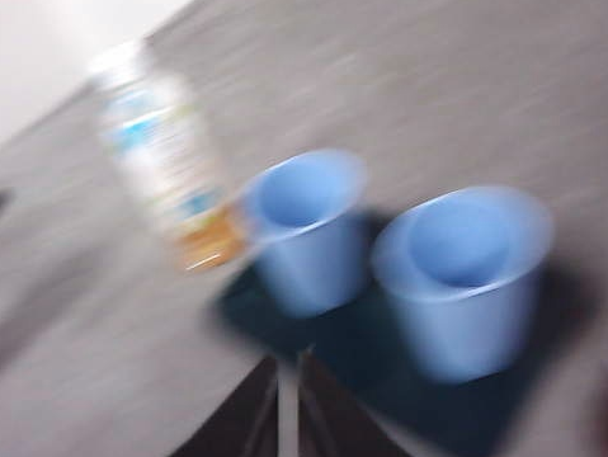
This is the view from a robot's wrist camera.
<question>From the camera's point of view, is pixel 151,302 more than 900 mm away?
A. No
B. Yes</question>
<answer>A</answer>
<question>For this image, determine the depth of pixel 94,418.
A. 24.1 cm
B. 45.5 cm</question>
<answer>B</answer>
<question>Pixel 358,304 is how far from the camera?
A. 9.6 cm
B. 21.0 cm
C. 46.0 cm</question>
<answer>C</answer>
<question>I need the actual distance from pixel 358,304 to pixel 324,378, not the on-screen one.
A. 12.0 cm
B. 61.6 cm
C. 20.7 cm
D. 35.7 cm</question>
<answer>D</answer>
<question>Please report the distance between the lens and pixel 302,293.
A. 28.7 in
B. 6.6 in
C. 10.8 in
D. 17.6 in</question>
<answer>D</answer>
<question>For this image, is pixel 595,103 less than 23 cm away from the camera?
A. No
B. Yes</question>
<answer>A</answer>
